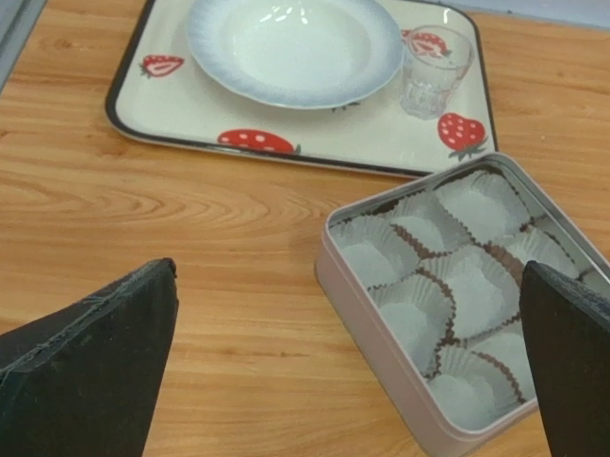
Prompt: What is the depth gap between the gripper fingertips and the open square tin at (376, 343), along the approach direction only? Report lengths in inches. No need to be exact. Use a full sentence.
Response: To be level with the open square tin at (376, 343), the gripper must still advance 4 inches.

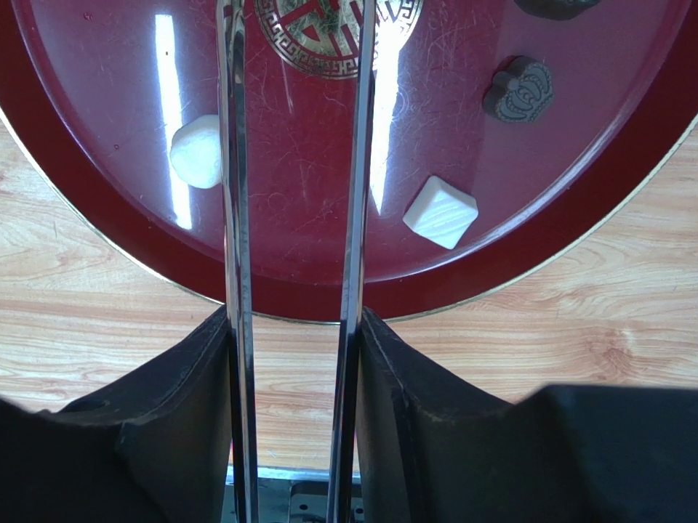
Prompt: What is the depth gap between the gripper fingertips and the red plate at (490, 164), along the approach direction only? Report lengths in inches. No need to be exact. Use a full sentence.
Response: To be level with the red plate at (490, 164), the gripper must still advance 4 inches.

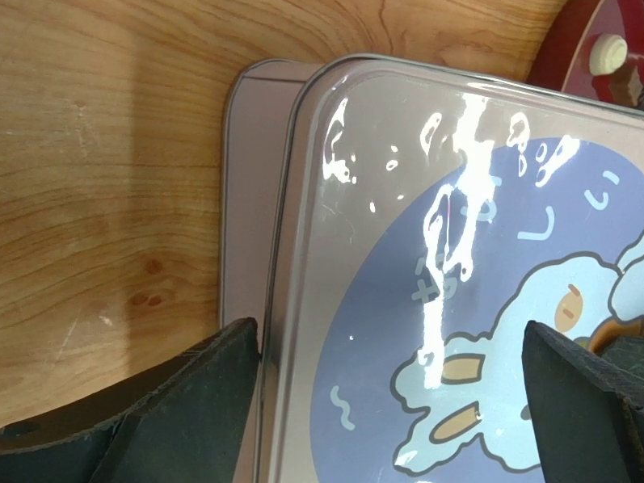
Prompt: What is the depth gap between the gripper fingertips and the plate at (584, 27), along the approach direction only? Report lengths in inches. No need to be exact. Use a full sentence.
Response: To be level with the plate at (584, 27), the gripper must still advance 8 inches.

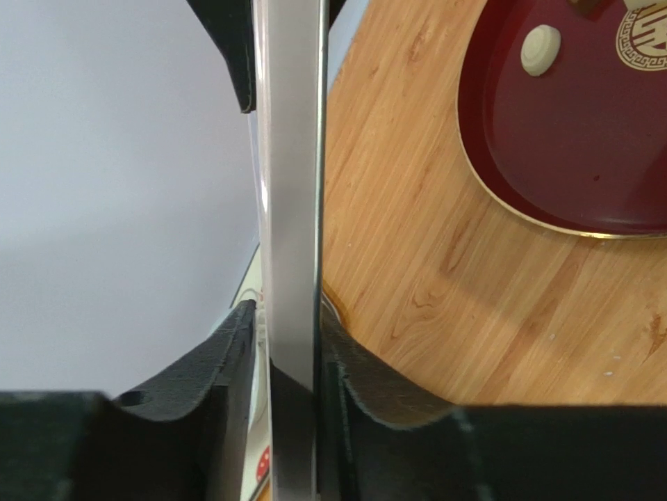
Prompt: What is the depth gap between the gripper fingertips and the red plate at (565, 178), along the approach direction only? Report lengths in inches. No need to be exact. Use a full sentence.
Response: To be level with the red plate at (565, 178), the gripper must still advance 7 inches.

